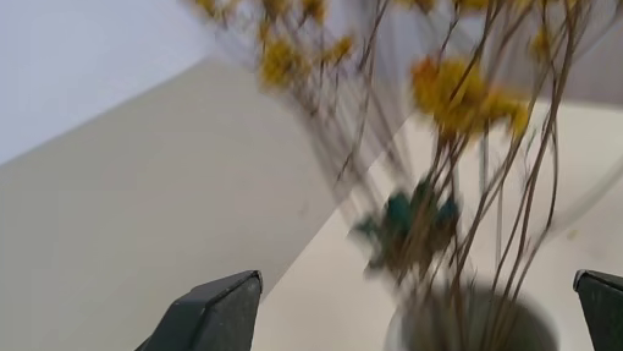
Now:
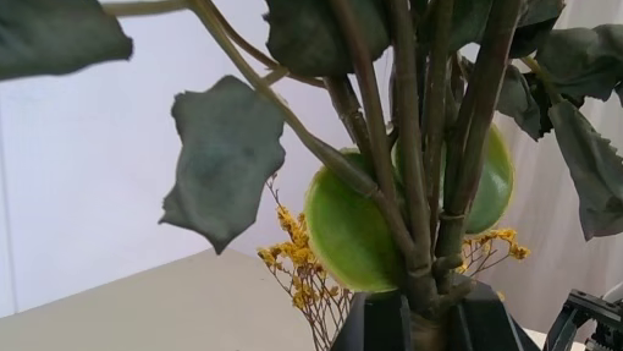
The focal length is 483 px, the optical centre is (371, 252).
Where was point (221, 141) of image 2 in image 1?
out of view
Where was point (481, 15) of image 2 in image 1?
moved
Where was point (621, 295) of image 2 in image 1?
out of view
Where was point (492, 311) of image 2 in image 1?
on the gripper
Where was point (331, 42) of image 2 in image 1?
moved
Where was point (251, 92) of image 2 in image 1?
moved
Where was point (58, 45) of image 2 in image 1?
moved
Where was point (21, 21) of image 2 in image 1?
out of view
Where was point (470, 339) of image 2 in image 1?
on the gripper
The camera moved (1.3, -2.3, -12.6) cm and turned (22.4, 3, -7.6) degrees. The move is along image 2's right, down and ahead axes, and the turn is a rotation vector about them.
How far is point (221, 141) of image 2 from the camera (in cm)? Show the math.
Same point in image 1: out of view, so can't triangulate
Depth ≈ 8.8 cm
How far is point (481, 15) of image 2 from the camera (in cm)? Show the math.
Same point in image 1: it moved, so can't triangulate
Depth ≈ 7.7 cm
